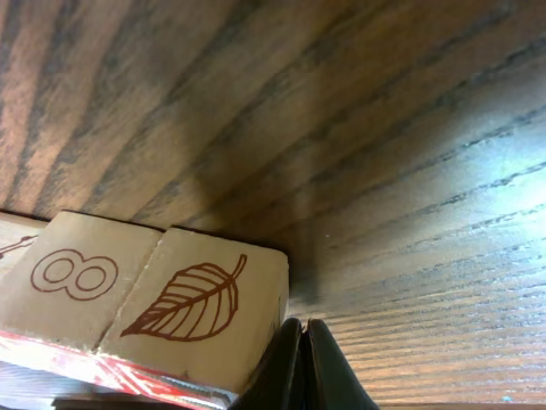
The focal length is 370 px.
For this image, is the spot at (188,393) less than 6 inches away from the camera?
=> Yep
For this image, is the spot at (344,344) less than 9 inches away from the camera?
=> Yep
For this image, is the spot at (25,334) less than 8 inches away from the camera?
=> Yep
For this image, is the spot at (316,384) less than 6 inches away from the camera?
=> Yep
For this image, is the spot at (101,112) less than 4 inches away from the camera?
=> Yep
